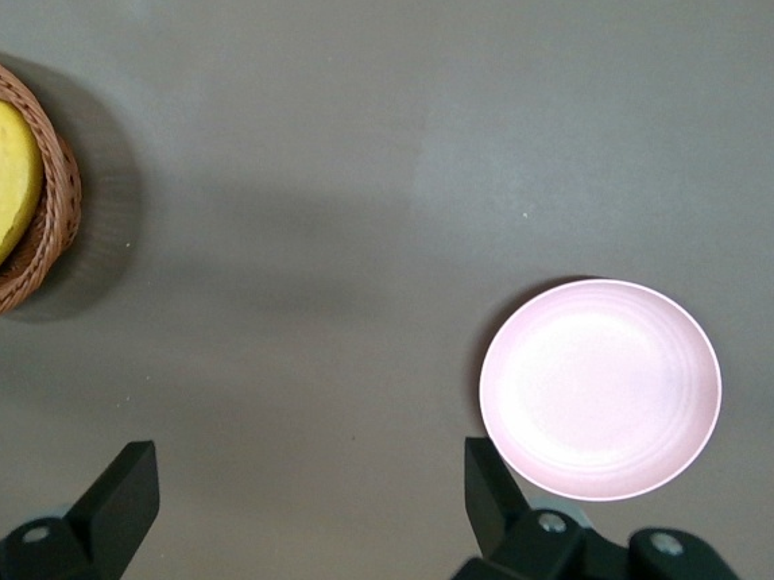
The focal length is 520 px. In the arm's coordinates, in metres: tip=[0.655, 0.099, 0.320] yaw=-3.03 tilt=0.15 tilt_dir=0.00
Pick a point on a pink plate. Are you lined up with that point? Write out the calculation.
Pink plate: at (602, 371)
Where the gripper would land: (381, 288)
Gap right in the image: about 0.195 m
Gap up in the image: about -0.073 m
Image right, in the arm's axes = (cos(yaw), sin(yaw)) = (cos(-3.03), sin(-3.03)) = (-0.994, -0.111)
Image up, in the arm's axes = (-sin(yaw), cos(yaw)) = (0.111, -0.994)
Move = gap right * image right + gap up * image up = 0.195 * (-0.994, -0.111) + (-0.073) * (0.111, -0.994) = (-0.202, 0.051) m
Target = tip + move = (0.655, 0.099) + (-0.202, 0.051) = (0.453, 0.150) m
Distance to move = sqrt((-0.202)^2 + 0.051^2) = 0.208 m
Lined up (within 0.02 m)? 0.208 >= 0.02, so no
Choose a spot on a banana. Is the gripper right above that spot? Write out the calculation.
Banana: at (2, 219)
Where the gripper would land: (381, 288)
Gap right in the image: about -0.335 m
Gap up in the image: about 0.069 m
Image right, in the arm's axes = (cos(yaw), sin(yaw)) = (cos(-3.03), sin(-3.03)) = (-0.994, -0.111)
Image up, in the arm's axes = (-sin(yaw), cos(yaw)) = (0.111, -0.994)
Move = gap right * image right + gap up * image up = -0.335 * (-0.994, -0.111) + 0.069 * (0.111, -0.994) = (0.341, -0.031) m
Target = tip + move = (0.655, 0.099) + (0.341, -0.031) = (0.996, 0.068) m
Distance to move = sqrt(0.341^2 + (-0.031)^2) = 0.342 m
Lined up (within 0.02 m)? 0.342 >= 0.02, so no
